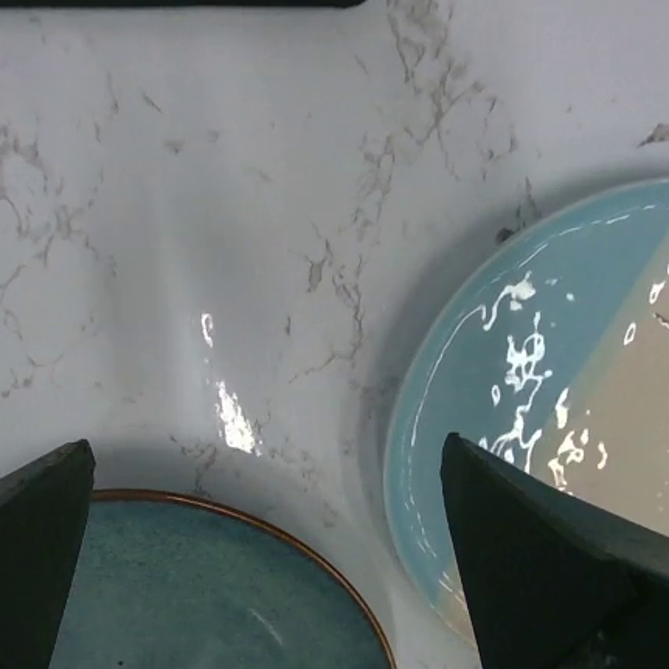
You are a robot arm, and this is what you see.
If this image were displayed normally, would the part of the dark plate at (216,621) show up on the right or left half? left
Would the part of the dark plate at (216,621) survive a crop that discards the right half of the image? yes
